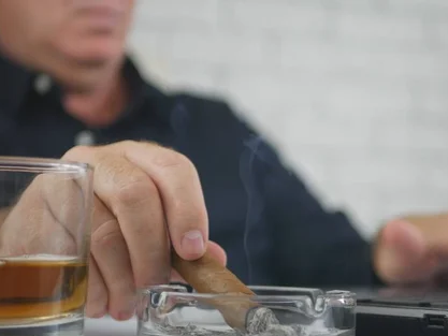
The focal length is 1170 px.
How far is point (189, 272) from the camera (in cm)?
58.9
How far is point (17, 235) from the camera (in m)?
0.52
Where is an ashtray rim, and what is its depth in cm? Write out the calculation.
Location: (259, 297)
Edges: (139, 291), (356, 295)
Size in pixels = sqrt((356 - 139)^2 + (295 - 291)^2) = 217 px
Physical size: about 10.7 cm
Depth = focal length * physical size / size in pixels = 1170 * 10.7 / 217 = 57.7 cm
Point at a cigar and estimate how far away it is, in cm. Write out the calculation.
Location: (226, 286)
Edges: (172, 251), (266, 327)
Size in pixels = sqrt((266 - 172)^2 + (327 - 251)^2) = 121 px
Physical size: about 6.0 cm
Depth = focal length * physical size / size in pixels = 1170 * 6.0 / 121 = 58.0 cm
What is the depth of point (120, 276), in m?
0.62
